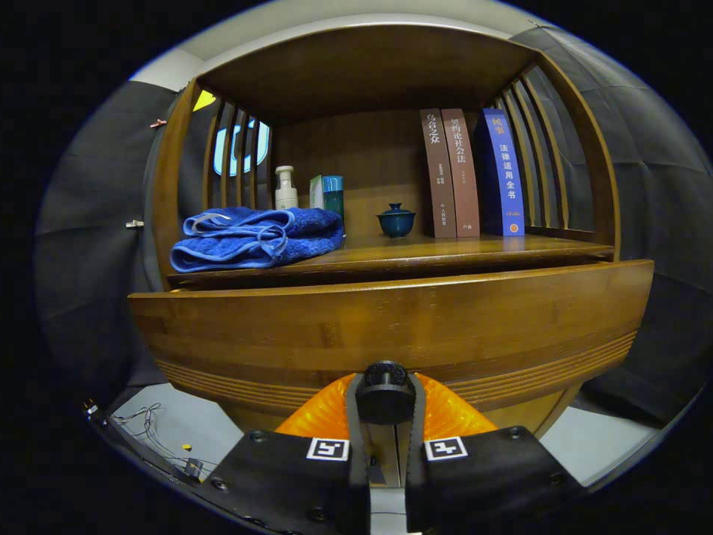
Is the distance from the camera to the blue book at x=503, y=172 greater than the distance to the teal container at x=333, y=195?
No.
How far from the camera would you say the point at x=489, y=336 is, in centimetres?
13.0 centimetres.
What depth would a depth sensor at the camera report for the pale pump bottle at x=286, y=189, in centimetres?
43.0 centimetres.
Could you check which is nearer to the camera, the small dark lidded cup at x=396, y=220 or the point at x=285, y=438?
The point at x=285, y=438.
